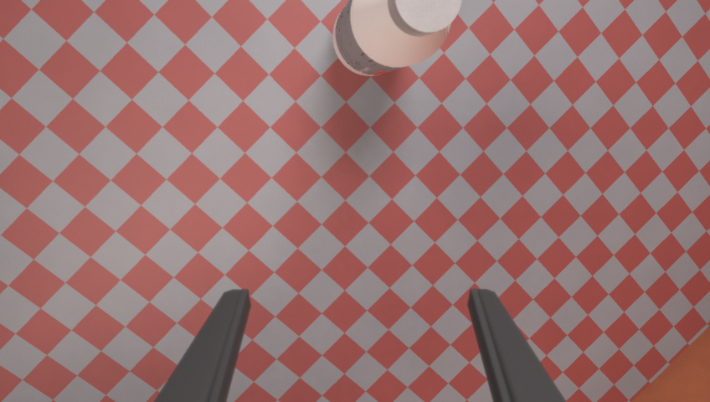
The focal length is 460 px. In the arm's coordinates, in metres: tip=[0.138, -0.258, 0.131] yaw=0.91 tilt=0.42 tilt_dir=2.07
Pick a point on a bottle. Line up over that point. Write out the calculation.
Bottle: pixel (391, 33)
Spot straight below the gripper: (309, 184)
Gap right in the image ≈ 0.033 m
Gap up in the image ≈ 0.089 m
Image right, in the arm's axes = (cos(yaw), sin(yaw)) = (cos(0.91), sin(0.91)) = (0.614, 0.790)
Image up, in the arm's axes = (-sin(yaw), cos(yaw)) = (-0.790, 0.614)
Move = gap right × image right + gap up × image up = 0.033 × (0.614, 0.790) + 0.089 × (-0.790, 0.614) = (-0.050, 0.081) m
New position = tip + move = (0.138, -0.258) + (-0.050, 0.081) = (0.088, -0.177) m
Length of the move = √((-0.050)² + 0.081²) = 0.095 m
Lined up before moving (within 0.02 m)? 0.095 ≥ 0.02, so no
